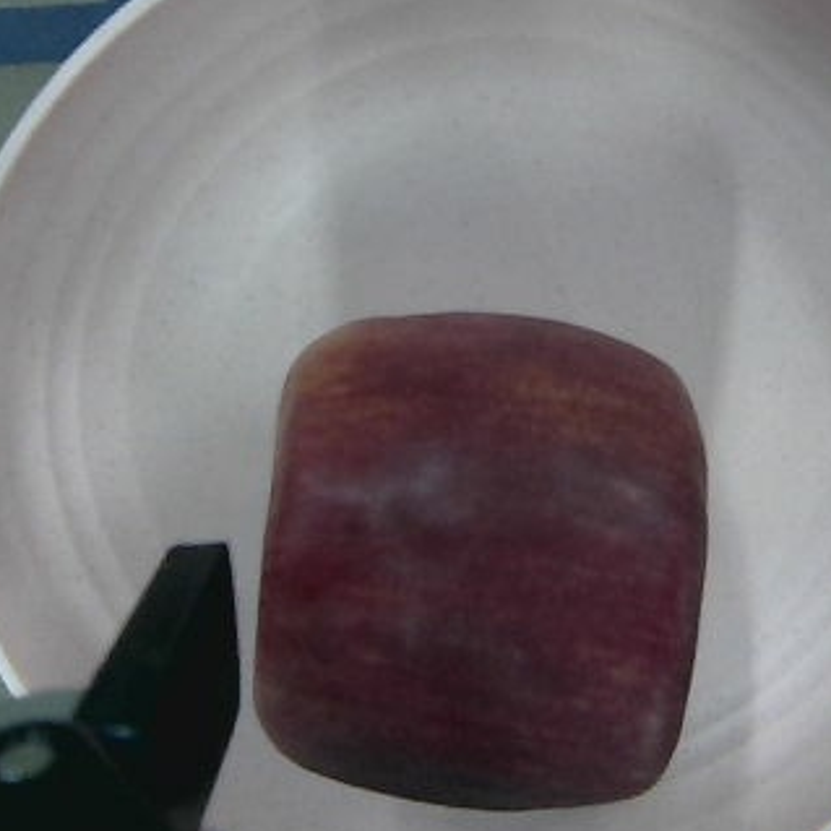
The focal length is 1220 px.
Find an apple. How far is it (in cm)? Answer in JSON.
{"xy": [478, 597], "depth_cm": 15.8}
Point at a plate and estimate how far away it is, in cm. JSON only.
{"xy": [517, 102], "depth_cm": 21.3}
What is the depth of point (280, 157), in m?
0.213
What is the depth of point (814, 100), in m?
0.205
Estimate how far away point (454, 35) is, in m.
0.207
